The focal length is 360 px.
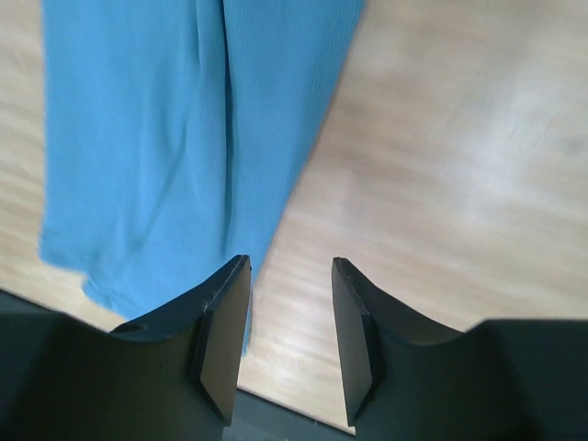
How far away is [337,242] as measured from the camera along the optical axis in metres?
0.213

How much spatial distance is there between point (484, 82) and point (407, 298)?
0.407 ft

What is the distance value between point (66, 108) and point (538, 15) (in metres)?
0.252

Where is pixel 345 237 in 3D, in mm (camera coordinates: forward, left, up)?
(210, -29, -10)

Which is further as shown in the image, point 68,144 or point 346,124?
point 68,144

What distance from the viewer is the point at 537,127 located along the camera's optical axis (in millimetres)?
160

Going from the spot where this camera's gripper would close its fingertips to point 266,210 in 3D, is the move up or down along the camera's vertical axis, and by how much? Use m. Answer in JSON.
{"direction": "up", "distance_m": 0.023}

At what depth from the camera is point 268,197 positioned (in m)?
0.204

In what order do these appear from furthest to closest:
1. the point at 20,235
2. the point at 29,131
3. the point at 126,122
the point at 20,235 → the point at 29,131 → the point at 126,122

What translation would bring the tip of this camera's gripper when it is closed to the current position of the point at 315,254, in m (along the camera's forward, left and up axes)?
(0.071, -0.015, -0.003)

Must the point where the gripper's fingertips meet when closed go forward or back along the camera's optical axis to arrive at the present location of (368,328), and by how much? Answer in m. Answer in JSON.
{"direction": "back", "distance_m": 0.073}

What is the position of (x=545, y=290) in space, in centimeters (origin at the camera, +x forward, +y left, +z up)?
(19.2, -13.4, -3.8)

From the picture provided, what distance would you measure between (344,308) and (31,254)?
29.7cm

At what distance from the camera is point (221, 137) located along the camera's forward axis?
18.9 centimetres

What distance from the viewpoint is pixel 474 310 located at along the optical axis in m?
0.208

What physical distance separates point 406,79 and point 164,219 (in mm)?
158

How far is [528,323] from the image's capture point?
0.034 meters

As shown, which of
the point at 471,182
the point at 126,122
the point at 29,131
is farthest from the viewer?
the point at 29,131

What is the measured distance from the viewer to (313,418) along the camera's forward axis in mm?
287

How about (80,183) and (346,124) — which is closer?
(346,124)

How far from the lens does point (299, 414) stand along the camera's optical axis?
28.9 centimetres

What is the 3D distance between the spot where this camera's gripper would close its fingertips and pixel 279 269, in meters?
0.085

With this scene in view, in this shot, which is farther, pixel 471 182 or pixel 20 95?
pixel 20 95

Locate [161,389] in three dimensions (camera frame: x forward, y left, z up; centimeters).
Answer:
(5.7, 2.1, -2.7)

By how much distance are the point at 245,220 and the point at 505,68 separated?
15.0cm

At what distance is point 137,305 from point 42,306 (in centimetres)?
12.6

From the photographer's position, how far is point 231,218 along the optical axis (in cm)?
21.5
